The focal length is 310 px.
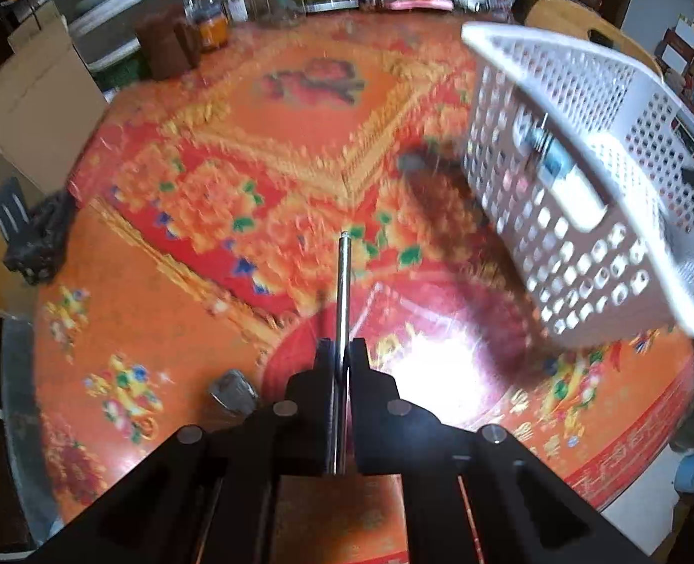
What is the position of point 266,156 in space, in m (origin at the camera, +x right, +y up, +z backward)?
(-0.075, 0.116, -0.264)

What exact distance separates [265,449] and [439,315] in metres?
0.164

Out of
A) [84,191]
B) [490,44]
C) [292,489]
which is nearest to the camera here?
[490,44]

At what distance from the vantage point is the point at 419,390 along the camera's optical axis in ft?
0.612

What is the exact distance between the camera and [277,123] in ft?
0.926

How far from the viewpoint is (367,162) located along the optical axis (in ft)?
0.838

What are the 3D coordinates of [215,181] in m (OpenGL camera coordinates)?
(-0.121, 0.092, -0.256)

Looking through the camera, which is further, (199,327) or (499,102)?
(199,327)

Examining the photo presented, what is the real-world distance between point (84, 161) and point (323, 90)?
353 mm

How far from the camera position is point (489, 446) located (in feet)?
0.200

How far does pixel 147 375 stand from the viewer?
19.2 centimetres

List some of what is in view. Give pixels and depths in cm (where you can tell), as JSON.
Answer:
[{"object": "basket", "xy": [598, 193], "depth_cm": 9.6}, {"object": "thin metal rod", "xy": [343, 283]}]

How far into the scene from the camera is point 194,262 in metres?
0.226

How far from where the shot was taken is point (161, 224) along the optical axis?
242 mm

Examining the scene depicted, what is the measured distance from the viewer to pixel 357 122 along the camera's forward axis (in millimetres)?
276

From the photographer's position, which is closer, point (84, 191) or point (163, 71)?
point (84, 191)

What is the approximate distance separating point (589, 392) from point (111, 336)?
39.1 centimetres

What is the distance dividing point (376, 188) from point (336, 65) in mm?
217
